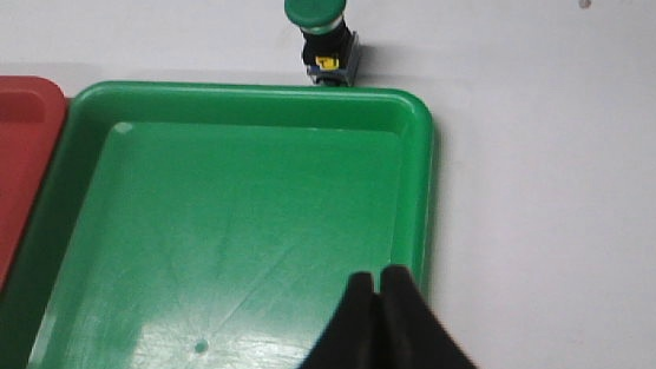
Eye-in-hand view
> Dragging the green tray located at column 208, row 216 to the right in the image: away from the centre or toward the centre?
toward the centre
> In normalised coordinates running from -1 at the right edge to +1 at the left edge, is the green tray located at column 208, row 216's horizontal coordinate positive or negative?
positive
